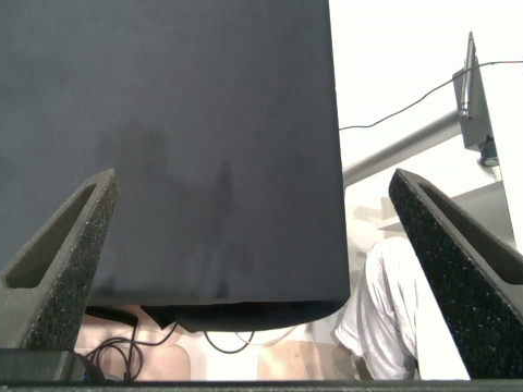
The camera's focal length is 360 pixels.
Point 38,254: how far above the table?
226 mm.
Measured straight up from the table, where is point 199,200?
0 mm.
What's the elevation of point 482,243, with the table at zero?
256 mm.
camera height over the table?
323 mm.
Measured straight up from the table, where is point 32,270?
226 mm.
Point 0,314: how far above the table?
238 mm.
